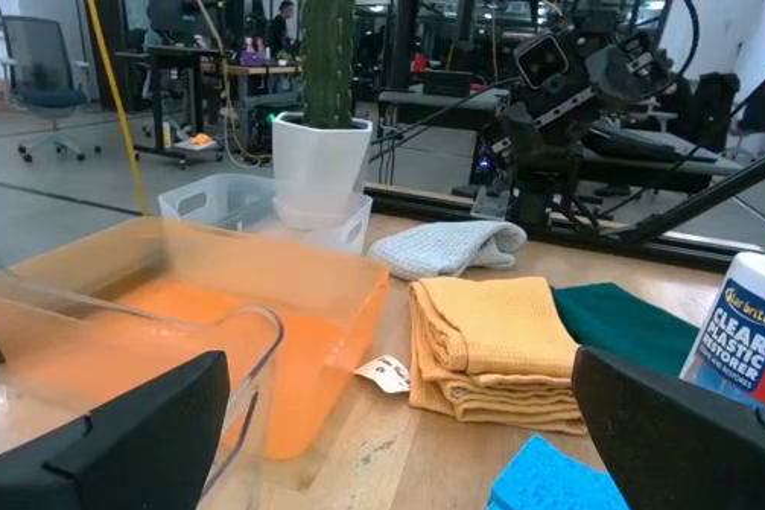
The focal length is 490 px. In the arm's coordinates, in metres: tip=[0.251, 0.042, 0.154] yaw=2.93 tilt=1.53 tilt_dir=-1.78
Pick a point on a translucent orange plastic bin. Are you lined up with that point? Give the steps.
Translucent orange plastic bin: pixel (184, 271)
Going straight down, the gripper lands: below the picture
Offset right in the picture ≈ -0.168 m
Offset up in the picture ≈ 0.357 m
Picture right, in the arm's axes = (cos(yaw), sin(yaw)) = (cos(2.93), sin(2.93)) = (-0.978, 0.210)
Picture up, in the arm's axes = (-sin(yaw), cos(yaw)) = (-0.210, -0.978)
Move = offset right × picture right + offset up × picture up = -0.168 × (-0.978, 0.210) + 0.357 × (-0.210, -0.978) = (0.089, -0.384) m
Goal = tip + move = (0.251, 0.042) + (0.089, -0.384) = (0.340, -0.342) m
Distance to move = √(0.089² + (-0.384)²) = 0.394 m
Lined up (within 0.02 m)? 0.394 ≥ 0.02, so no
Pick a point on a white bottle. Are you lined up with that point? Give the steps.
White bottle: pixel (762, 355)
Going straight down, the gripper lands: below the picture
Offset right in the picture ≈ 0.194 m
Offset up in the picture ≈ 0.113 m
Picture right, in the arm's axes = (cos(yaw), sin(yaw)) = (cos(2.93), sin(2.93)) = (-0.978, 0.210)
Picture up, in the arm's axes = (-sin(yaw), cos(yaw)) = (-0.210, -0.978)
Move = offset right × picture right + offset up × picture up = 0.194 × (-0.978, 0.210) + 0.113 × (-0.210, -0.978) = (-0.213, -0.070) m
Goal = tip + move = (0.251, 0.042) + (-0.213, -0.070) = (0.038, -0.028) m
Distance to move = √((-0.213)² + (-0.070)²) = 0.224 m
Lined up (within 0.02 m)? 0.224 ≥ 0.02, so no
